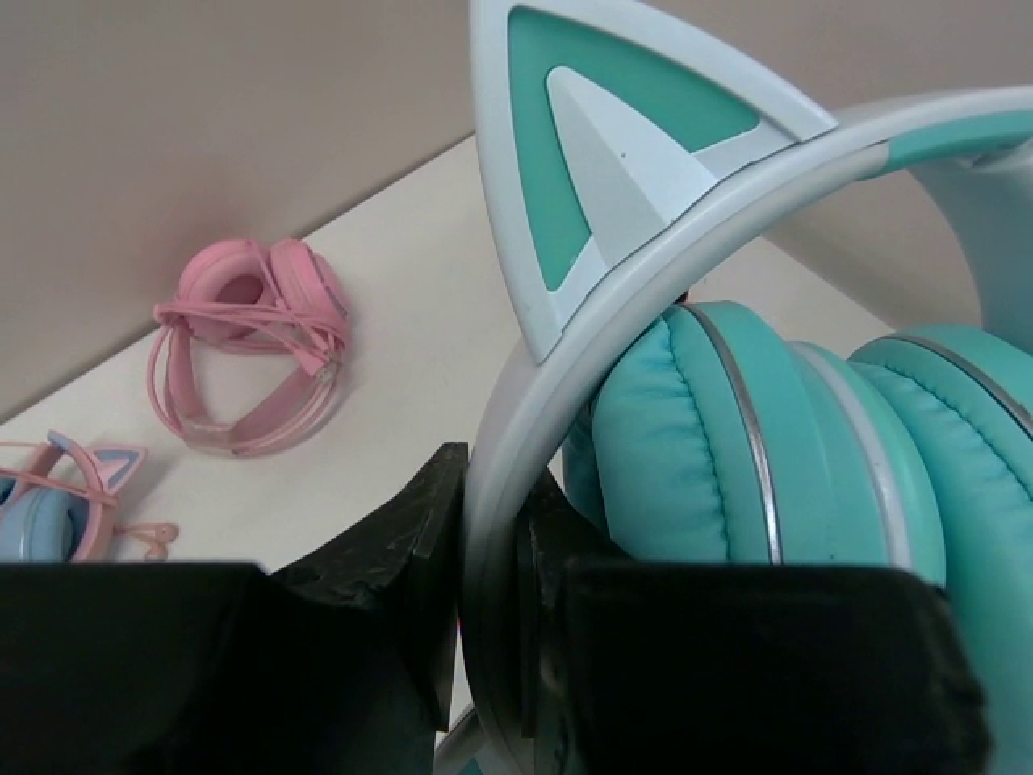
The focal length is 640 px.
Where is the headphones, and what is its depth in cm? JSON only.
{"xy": [249, 297], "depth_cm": 60.7}
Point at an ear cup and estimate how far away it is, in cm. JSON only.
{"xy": [37, 533], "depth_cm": 47.5}
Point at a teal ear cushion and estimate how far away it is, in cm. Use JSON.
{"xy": [977, 452], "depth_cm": 10.0}
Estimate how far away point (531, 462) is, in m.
0.10
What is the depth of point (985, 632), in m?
0.10
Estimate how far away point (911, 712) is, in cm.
2.9
